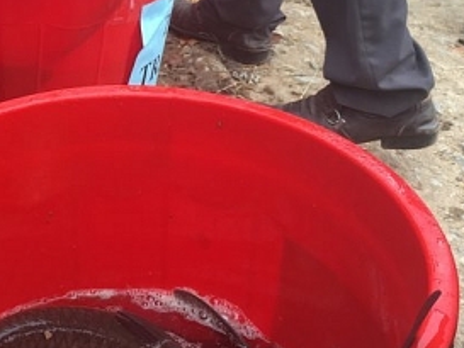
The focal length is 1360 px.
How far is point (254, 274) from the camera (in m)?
1.52
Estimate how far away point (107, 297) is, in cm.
156.6
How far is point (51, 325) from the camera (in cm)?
150.4
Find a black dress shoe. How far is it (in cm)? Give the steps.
Location: (367, 123)
Endpoints: (277, 106), (437, 133)
Apparent size = √((437 − 277)² + (133 − 106)²) = 162 px
Actual size ≈ 24.8 cm
Depth = focal length × actual size ÷ apparent size = 1360 × 24.8 ÷ 162 = 208.2 cm
